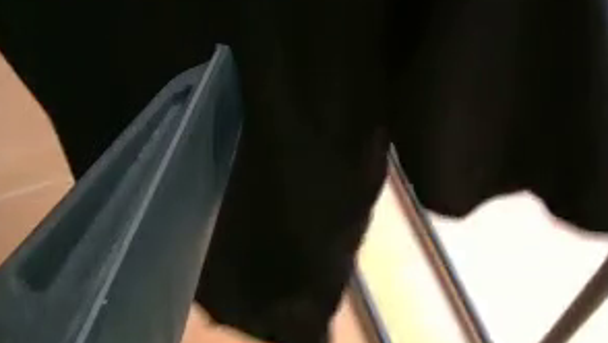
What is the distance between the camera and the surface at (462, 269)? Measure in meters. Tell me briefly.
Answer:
Somewhere near 1.22 m.
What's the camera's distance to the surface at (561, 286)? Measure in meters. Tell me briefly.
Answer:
About 1.18 m from the camera.
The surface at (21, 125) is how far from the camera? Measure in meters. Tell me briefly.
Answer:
Somewhere near 1.39 m.
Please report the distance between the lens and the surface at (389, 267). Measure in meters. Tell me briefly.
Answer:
The depth is 1.24 m.
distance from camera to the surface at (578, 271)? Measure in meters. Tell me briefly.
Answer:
Around 1.19 m.
